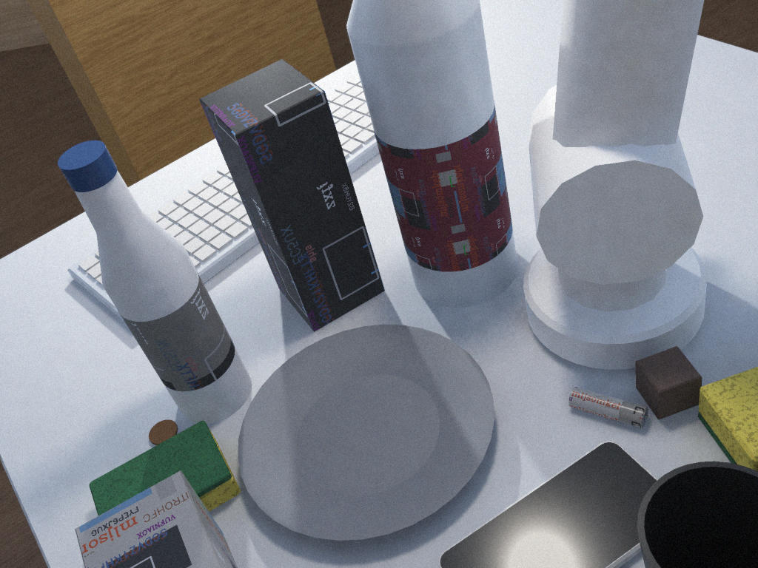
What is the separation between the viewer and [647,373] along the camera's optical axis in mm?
536

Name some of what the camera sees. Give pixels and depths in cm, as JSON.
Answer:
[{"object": "coin", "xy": [163, 431], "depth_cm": 63.1}, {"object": "battery", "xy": [608, 407], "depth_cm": 54.4}]

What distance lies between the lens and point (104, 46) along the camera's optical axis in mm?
1807

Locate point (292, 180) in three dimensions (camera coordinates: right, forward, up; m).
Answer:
(-0.062, 0.587, 0.074)

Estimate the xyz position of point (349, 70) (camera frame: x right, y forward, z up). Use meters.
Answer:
(-0.036, 0.988, 0.257)

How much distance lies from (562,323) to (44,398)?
1.416ft

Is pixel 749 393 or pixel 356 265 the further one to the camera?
pixel 356 265

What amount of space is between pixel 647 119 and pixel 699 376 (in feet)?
0.562

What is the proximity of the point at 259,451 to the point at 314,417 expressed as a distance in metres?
0.049

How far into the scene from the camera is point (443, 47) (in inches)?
20.01

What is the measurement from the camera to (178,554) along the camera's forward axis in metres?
0.462

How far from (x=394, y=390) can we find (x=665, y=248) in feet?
0.711

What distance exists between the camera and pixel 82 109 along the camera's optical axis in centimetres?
315.0

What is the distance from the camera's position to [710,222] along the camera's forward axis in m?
0.666

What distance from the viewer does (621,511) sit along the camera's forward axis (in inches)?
19.44

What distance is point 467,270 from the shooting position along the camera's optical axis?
0.631 m

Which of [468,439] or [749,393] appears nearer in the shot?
[749,393]

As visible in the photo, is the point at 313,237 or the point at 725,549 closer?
the point at 725,549
